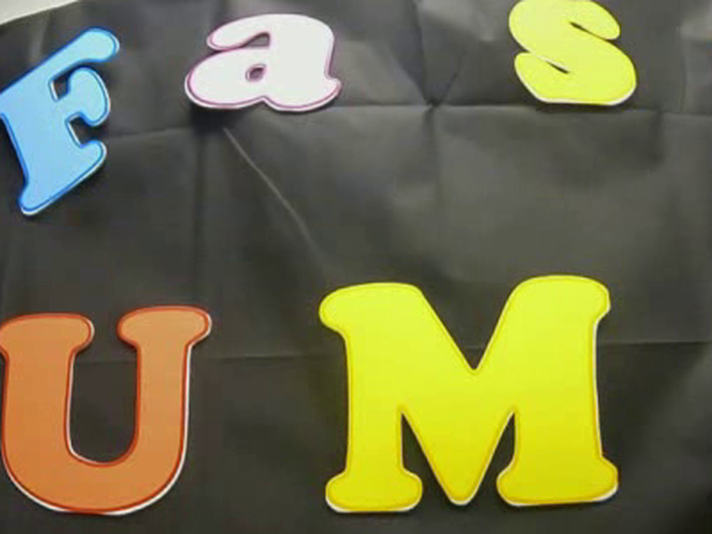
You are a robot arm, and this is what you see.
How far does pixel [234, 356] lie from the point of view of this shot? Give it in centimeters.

~56.8 centimeters

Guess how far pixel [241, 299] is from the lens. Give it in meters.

~0.590 meters

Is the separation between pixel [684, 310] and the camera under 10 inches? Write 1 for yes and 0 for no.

0

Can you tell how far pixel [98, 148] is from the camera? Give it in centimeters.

~64.9 centimeters

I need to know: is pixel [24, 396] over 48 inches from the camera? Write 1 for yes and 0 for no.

0

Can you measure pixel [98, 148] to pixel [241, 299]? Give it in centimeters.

~30.0 centimeters

